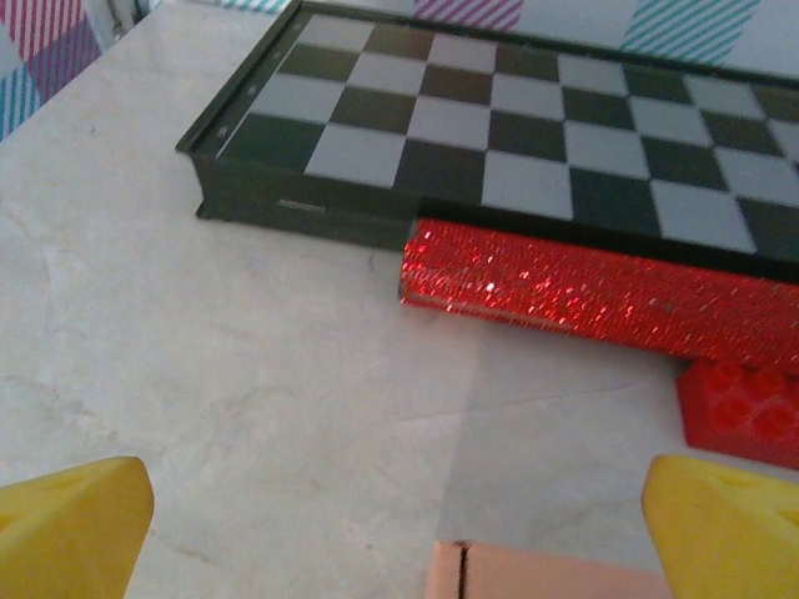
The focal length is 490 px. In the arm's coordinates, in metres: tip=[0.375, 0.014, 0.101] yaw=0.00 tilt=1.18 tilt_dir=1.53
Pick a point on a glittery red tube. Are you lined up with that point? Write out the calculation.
Glittery red tube: pixel (692, 312)
Where the gripper would land, going straight down: (369, 584)
Gap right in the image ≈ 0.120 m
Gap up in the image ≈ 0.087 m
Image right, in the arm's axes = (cos(yaw), sin(yaw)) = (cos(0.00), sin(0.00)) = (1.000, 0.000)
Image up, in the arm's axes = (-sin(yaw), cos(yaw)) = (0.000, 1.000)
Move = gap right · image right + gap up · image up = 0.120 · (1.000, 0.000) + 0.087 · (0.000, 1.000) = (0.120, 0.087) m
Target = tip + move = (0.375, 0.014) + (0.120, 0.087) = (0.495, 0.101) m
Length of the move = √(0.120² + 0.087²) = 0.148 m
Lined up (within 0.02 m)? 0.148 ≥ 0.02, so no
